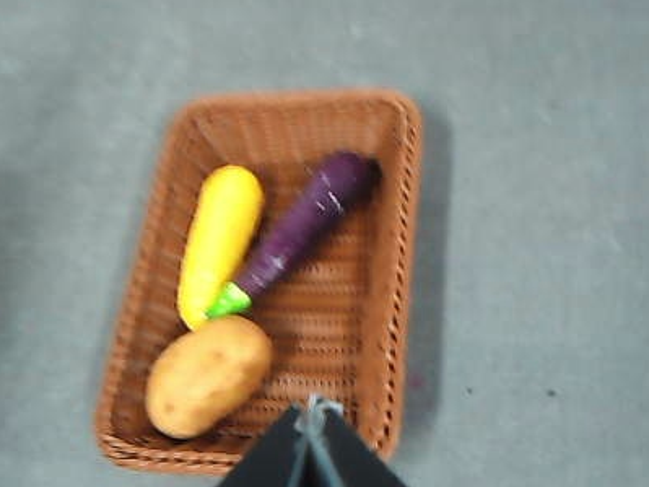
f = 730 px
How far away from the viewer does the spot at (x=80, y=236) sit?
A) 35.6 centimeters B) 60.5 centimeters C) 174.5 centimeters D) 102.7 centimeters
B) 60.5 centimeters
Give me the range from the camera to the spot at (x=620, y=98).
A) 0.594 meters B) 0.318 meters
A) 0.594 meters
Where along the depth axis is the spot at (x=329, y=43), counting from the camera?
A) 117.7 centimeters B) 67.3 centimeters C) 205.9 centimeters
B) 67.3 centimeters
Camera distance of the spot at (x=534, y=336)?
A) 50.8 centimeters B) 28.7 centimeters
A) 50.8 centimeters
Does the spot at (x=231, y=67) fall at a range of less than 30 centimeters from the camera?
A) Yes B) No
B) No
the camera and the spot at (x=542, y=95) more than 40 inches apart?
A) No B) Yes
A) No
